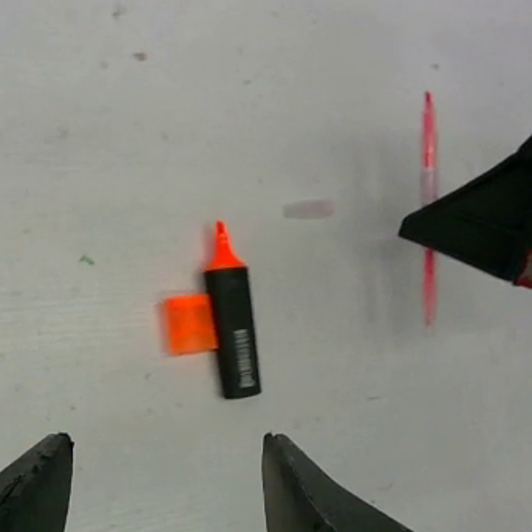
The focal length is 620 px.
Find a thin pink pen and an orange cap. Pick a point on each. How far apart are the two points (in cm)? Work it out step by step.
Thin pink pen: at (429, 133), depth: about 45.3 cm
Orange cap: at (190, 333), depth: about 33.5 cm
Offset in the image plane: about 22.8 cm
Depth offset = 45.3 - 33.5 = 11.8 cm
Straight-line distance = sqrt(offset in the image plane^2 + depth offset^2) = sqrt(22.8^2 + 11.8^2) = 25.7 cm
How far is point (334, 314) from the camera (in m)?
0.396
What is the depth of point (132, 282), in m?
0.333
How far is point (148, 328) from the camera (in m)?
0.335
